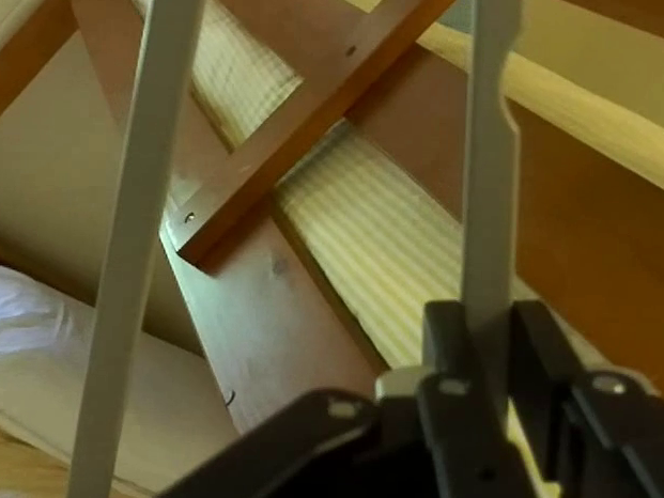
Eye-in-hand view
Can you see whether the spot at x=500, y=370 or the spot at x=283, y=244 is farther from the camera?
spot at x=283, y=244
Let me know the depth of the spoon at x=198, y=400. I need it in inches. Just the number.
not visible
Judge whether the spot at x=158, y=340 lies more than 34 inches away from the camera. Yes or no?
yes
